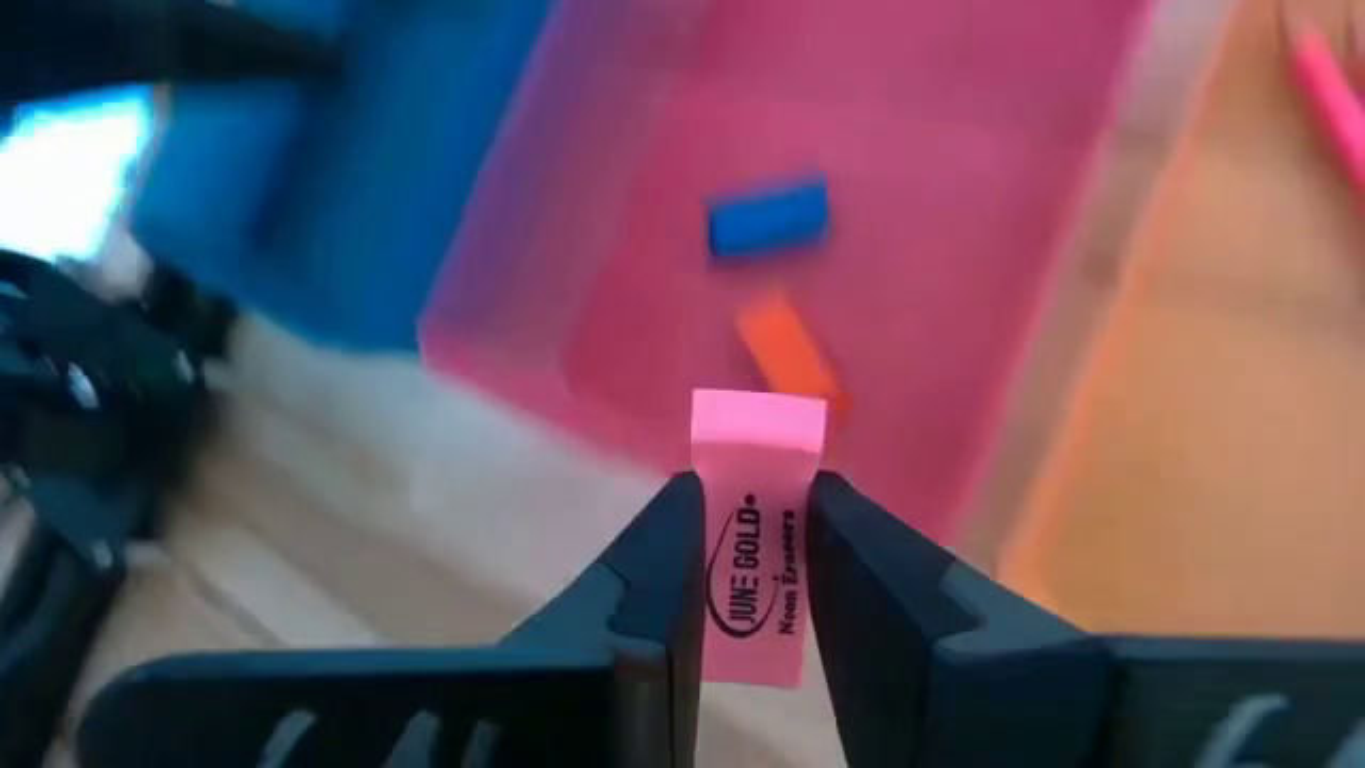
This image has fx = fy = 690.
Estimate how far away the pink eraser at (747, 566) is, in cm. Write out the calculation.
Actual size ≈ 4.4 cm
Opposite edges: (739, 684), (760, 392)
Apparent size = √((760 - 739)² + (684 - 392)²) = 293 px
Distance = focal length × actual size / apparent size = 690 × 4.4 / 293 = 10.4 cm
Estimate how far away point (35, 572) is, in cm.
38.8
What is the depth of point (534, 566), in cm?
28.5
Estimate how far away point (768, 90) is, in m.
0.286
